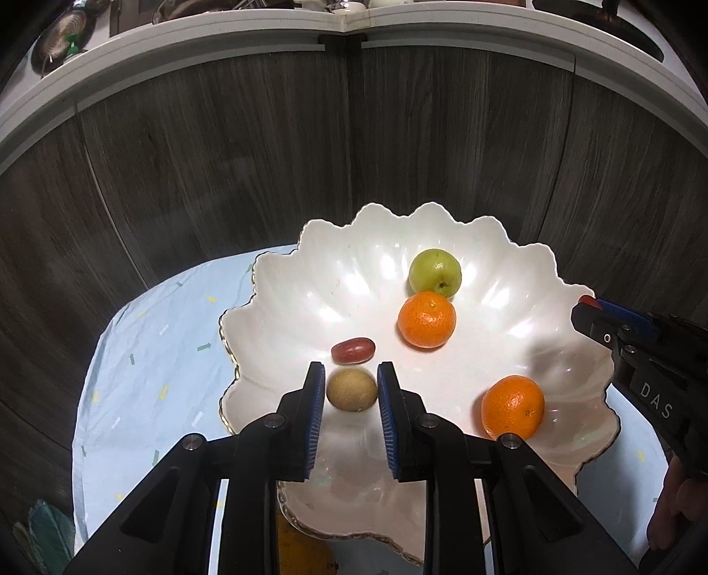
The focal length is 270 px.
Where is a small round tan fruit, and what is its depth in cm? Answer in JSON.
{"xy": [352, 390], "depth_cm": 10.5}
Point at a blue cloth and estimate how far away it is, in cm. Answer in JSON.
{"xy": [160, 370], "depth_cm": 20.3}
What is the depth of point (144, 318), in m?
0.247
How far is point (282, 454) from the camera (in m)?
0.066
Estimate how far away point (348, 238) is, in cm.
25.0
